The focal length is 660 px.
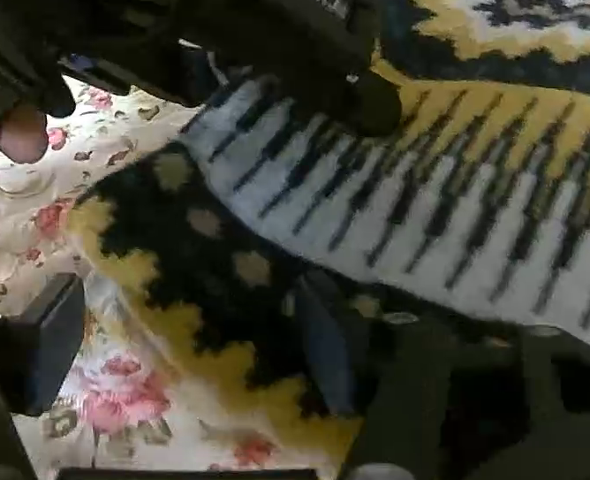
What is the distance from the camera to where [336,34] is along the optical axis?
0.473 feet

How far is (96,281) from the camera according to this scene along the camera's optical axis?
0.187m

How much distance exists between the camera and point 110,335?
0.174m

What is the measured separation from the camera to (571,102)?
175 mm

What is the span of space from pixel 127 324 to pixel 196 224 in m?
0.037

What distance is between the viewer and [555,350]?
3.47 inches

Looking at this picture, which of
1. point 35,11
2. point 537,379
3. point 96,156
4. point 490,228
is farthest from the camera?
point 96,156

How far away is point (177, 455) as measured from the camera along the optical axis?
0.147 metres

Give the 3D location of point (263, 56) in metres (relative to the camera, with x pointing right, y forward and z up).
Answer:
(-0.007, 0.145, 0.041)

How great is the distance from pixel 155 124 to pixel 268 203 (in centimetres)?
8.4

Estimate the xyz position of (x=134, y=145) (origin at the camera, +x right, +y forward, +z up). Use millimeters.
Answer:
(-61, 246, 36)

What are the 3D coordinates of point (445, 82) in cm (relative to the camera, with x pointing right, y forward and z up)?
(4.7, 19.7, 4.7)

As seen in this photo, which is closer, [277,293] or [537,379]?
[537,379]

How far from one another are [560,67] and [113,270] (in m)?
0.147

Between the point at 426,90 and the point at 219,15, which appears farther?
the point at 426,90

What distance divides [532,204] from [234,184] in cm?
9.0

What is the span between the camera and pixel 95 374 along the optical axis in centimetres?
16.5

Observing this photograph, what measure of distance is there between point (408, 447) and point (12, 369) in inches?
2.31

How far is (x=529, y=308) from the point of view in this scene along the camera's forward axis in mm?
141

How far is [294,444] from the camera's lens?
150 millimetres

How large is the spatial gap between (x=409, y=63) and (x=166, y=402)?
0.128 meters

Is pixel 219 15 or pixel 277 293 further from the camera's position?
pixel 277 293

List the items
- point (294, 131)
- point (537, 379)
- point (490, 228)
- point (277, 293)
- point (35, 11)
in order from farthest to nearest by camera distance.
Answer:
point (294, 131) > point (277, 293) > point (490, 228) > point (35, 11) > point (537, 379)
